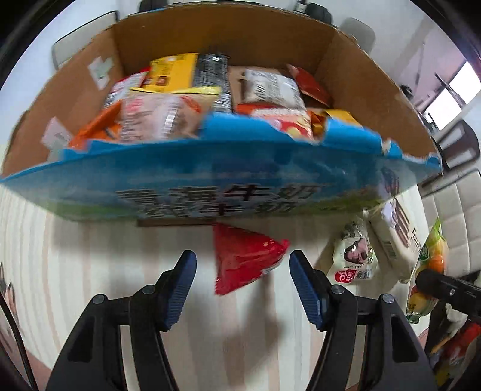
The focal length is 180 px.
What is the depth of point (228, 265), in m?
0.14
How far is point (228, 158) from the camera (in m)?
0.06
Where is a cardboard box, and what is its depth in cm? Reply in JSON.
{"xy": [210, 180], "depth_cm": 7.9}
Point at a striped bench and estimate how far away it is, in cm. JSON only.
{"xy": [90, 271], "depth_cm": 12.2}
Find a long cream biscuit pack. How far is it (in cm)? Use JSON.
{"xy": [394, 241], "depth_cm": 14.2}
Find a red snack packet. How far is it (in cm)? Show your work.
Position in the image: (245, 259)
Edges: (215, 259), (282, 257)
Size in pixels = sqrt((282 - 215)^2 + (259 - 257)^2) = 67 px
Physical size ≈ 5.3 cm
Distance = focal length * physical size / size in pixels = 180 * 5.3 / 67 = 14.2 cm
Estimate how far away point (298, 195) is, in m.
0.11
